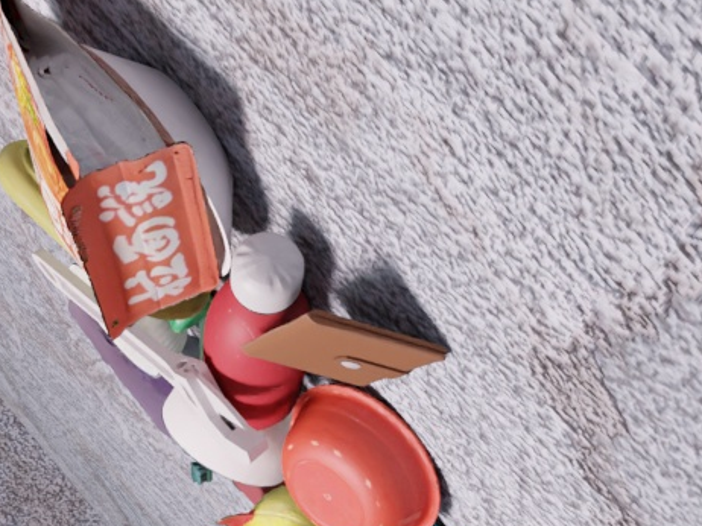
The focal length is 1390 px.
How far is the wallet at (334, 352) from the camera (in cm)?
81.9
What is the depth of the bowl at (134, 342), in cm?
117.1
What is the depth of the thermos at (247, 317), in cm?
92.5
